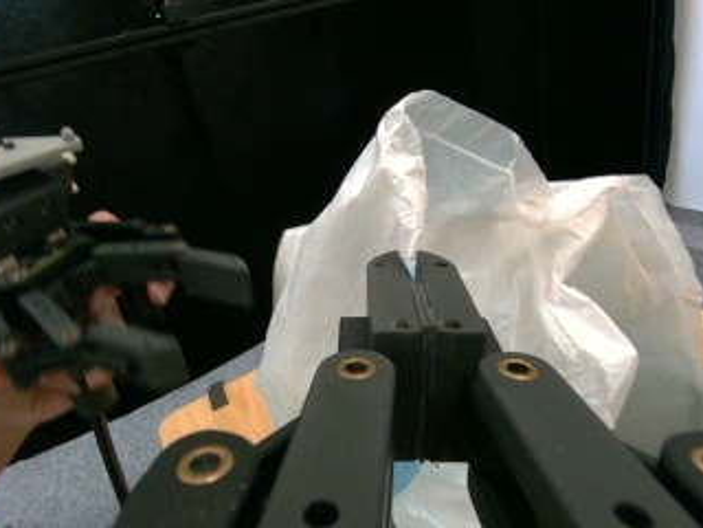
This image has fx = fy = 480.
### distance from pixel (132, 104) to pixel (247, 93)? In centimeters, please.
26.1

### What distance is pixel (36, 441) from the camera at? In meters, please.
1.274

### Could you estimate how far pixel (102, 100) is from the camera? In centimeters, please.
104.5

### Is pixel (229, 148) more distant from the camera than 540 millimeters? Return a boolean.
True

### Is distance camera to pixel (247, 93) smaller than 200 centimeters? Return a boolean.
True

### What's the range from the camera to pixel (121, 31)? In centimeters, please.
101.2

